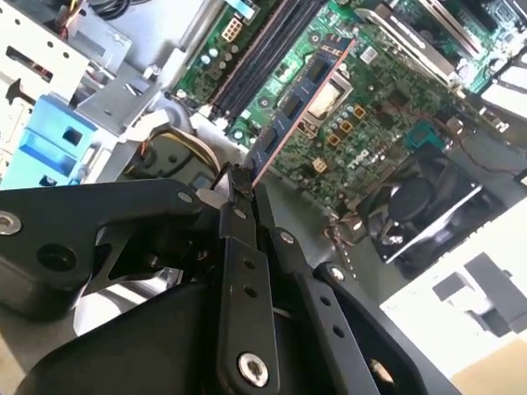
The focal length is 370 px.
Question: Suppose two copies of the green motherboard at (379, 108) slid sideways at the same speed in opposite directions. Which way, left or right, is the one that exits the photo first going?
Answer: Right

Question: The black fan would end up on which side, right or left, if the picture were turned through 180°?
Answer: Left

